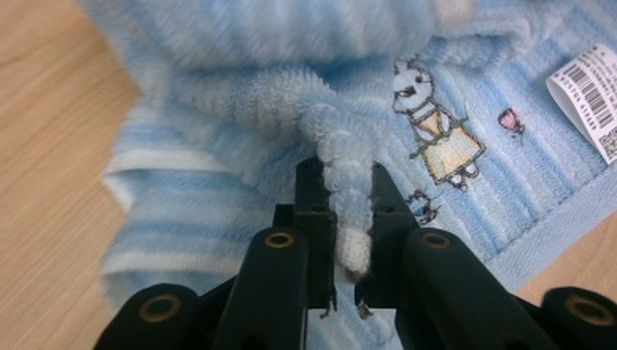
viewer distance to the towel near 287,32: 4 inches
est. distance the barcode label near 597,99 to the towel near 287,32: 5 inches
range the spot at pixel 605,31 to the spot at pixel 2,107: 10 inches
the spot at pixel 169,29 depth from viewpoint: 4 inches
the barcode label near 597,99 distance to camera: 5 inches
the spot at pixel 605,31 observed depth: 6 inches
